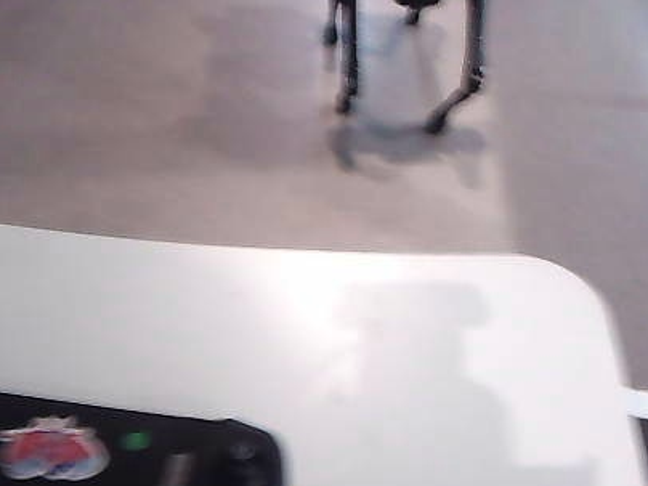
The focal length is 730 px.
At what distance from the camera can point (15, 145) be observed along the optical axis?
1706 millimetres

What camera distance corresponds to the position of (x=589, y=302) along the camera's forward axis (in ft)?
1.498

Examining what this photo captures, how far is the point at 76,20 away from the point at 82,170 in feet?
2.480

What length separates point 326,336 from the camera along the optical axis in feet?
1.398

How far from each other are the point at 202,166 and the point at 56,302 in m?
1.268

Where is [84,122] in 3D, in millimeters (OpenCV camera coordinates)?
(-590, -296, 1787)

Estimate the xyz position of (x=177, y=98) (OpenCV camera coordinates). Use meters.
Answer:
(-0.379, -0.372, 1.886)

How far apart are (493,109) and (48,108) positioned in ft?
3.696

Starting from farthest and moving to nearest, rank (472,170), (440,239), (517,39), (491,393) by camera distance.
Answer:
(517,39), (472,170), (440,239), (491,393)

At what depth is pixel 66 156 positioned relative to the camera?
168.3 centimetres

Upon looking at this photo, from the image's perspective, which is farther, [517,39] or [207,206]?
[517,39]

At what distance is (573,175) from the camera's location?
1714mm

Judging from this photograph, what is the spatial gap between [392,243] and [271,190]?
30.3 centimetres

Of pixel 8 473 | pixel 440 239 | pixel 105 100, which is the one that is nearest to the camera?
pixel 8 473

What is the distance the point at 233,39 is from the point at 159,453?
1937 millimetres

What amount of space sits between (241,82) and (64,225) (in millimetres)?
679

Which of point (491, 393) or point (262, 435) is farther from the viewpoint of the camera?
point (491, 393)

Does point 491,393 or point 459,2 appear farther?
point 459,2

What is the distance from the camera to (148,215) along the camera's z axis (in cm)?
153.9

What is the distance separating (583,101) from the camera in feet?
6.409

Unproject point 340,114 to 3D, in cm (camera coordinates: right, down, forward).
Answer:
(4.2, -32.4, 186.6)

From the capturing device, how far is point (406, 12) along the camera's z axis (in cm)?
230.9

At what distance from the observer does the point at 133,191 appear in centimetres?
159.7
